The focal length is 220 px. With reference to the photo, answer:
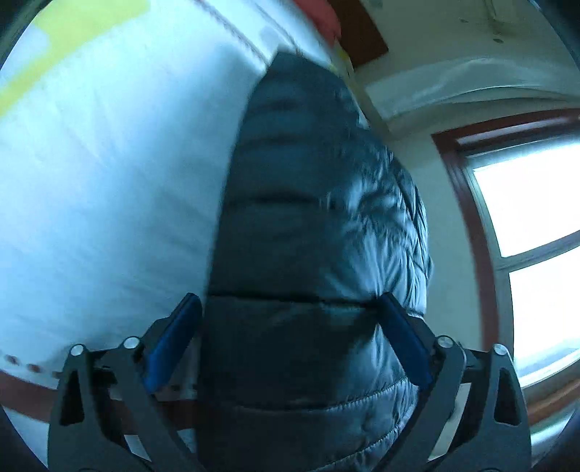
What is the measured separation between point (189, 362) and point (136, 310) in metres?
0.04

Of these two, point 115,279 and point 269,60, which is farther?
point 269,60

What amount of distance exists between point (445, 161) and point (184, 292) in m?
1.03

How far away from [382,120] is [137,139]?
87.6cm

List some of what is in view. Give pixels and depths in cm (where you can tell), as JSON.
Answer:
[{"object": "dark quilted puffer jacket", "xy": [308, 254]}, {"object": "bed", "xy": [108, 174], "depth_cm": 7.7}]

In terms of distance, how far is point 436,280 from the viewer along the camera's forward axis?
654mm

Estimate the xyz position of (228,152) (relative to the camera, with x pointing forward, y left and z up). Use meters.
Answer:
(0.150, 0.045, 0.059)

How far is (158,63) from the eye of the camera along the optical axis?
101 mm

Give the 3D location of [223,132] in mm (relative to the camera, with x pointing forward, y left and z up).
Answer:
(149, 50, 76)

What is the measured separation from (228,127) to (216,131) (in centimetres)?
1.6

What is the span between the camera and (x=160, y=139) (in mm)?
104

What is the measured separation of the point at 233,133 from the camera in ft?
0.52

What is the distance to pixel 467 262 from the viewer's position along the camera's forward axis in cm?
60.0

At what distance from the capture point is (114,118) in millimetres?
78

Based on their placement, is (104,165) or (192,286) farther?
(192,286)

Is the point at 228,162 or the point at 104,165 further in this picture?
the point at 228,162

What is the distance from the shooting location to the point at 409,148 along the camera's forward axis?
87.6cm

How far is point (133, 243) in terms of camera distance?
0.279ft
